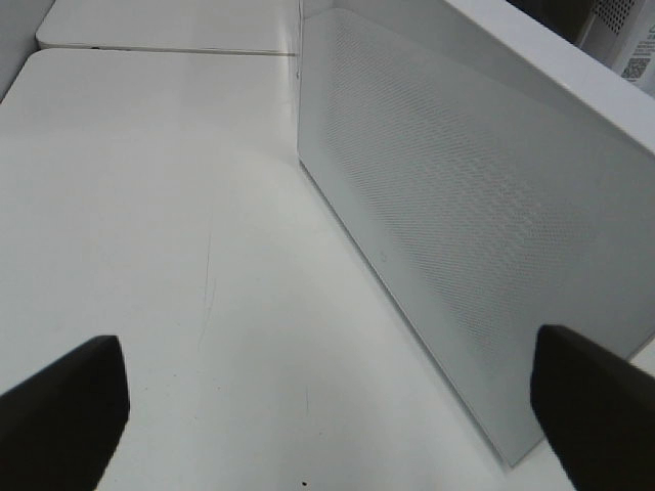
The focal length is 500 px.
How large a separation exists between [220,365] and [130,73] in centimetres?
43.1

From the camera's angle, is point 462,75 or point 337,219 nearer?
point 462,75

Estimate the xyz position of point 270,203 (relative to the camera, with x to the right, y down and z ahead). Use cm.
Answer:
(-5.7, -2.1, 52.6)

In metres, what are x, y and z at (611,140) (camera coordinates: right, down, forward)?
(0.121, -0.035, 0.215)

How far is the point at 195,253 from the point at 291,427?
186mm

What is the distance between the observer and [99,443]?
0.106 meters

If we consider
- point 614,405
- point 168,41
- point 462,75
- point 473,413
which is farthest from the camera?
point 168,41

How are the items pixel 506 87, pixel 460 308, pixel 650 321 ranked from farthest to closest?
pixel 460 308
pixel 506 87
pixel 650 321

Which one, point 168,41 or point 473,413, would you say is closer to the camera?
point 473,413

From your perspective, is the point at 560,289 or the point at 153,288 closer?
the point at 560,289

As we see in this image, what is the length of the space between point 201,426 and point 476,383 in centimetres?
20.6

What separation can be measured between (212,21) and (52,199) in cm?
38.3

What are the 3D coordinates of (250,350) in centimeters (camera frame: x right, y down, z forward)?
(-6.2, 10.5, 41.8)

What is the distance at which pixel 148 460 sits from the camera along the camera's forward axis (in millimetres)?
359

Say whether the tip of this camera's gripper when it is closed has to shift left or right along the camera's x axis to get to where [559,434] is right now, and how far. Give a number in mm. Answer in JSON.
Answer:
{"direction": "right", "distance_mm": 50}

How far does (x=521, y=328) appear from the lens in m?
0.306

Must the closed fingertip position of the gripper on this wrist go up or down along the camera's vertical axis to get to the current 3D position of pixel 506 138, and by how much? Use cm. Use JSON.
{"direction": "up", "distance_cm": 7.7}

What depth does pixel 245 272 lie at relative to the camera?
18.40 inches

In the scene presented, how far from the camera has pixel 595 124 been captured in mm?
220

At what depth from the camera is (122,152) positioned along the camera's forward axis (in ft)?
1.839

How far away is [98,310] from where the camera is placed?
17.03 inches

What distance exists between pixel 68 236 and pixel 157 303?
4.70 inches

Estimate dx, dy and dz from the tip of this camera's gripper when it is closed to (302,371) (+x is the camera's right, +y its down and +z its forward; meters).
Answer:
(-0.019, 0.088, 0.288)

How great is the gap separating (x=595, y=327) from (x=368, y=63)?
0.227m

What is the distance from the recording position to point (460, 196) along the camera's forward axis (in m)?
0.320

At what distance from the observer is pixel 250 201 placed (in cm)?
52.6

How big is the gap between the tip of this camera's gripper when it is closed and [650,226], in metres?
0.166
